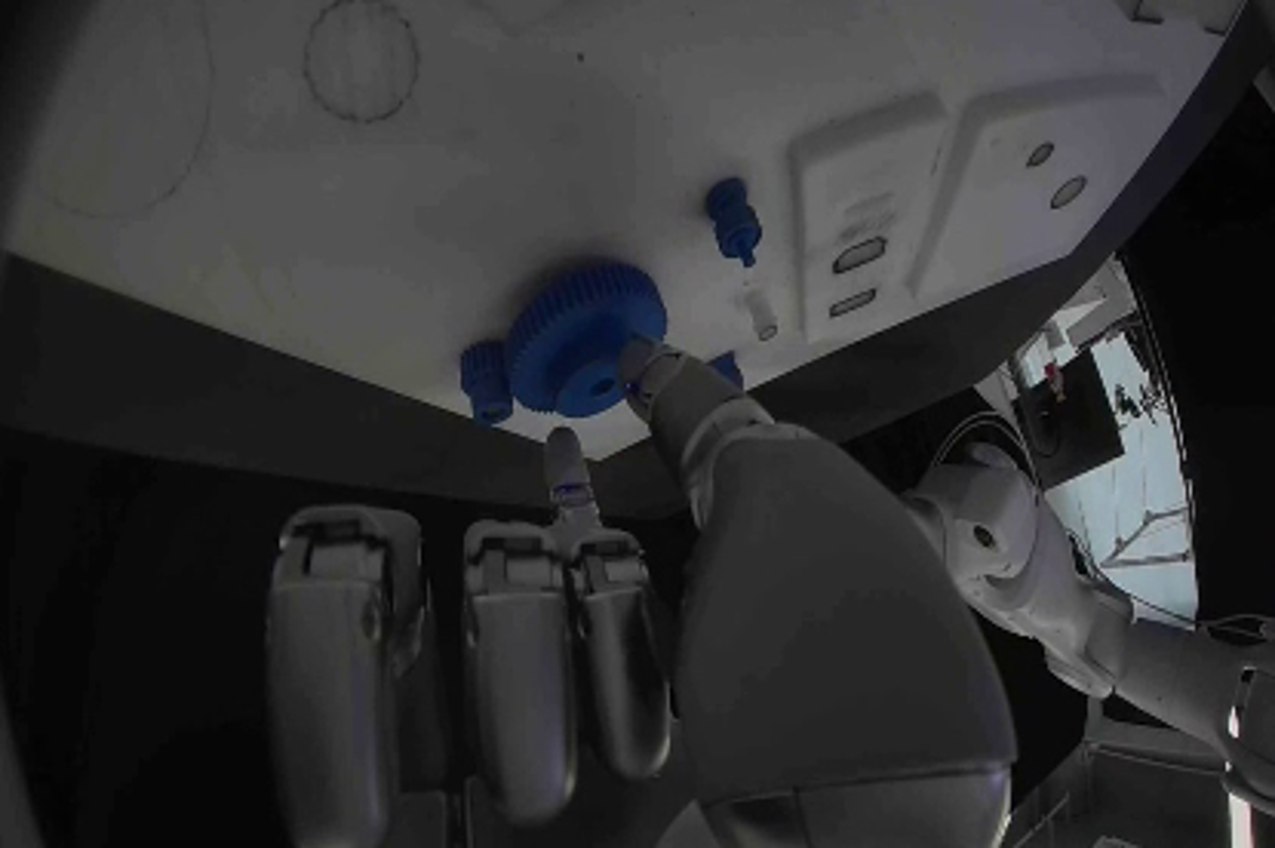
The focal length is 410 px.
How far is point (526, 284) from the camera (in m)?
0.124
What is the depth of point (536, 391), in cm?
14.5
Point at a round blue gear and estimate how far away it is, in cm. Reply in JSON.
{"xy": [563, 345], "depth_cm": 13.3}
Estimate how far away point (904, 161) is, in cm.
10.7
